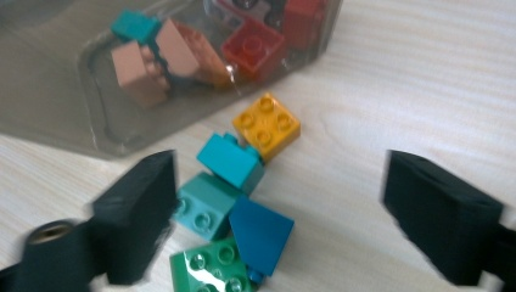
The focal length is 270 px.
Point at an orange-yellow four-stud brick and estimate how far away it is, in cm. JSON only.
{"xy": [268, 124], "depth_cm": 16.5}
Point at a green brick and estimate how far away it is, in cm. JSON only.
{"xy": [209, 270], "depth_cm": 14.0}
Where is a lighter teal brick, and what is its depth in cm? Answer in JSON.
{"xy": [203, 203], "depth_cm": 14.4}
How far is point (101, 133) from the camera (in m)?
0.148
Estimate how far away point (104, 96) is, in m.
0.123
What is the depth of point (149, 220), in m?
0.070
